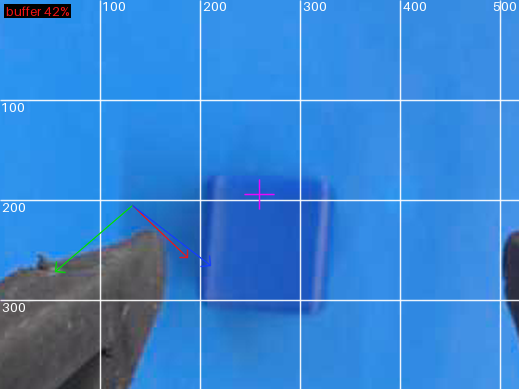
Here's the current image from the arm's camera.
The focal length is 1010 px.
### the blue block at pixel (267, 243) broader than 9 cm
No.

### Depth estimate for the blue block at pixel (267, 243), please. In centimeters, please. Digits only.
29.9

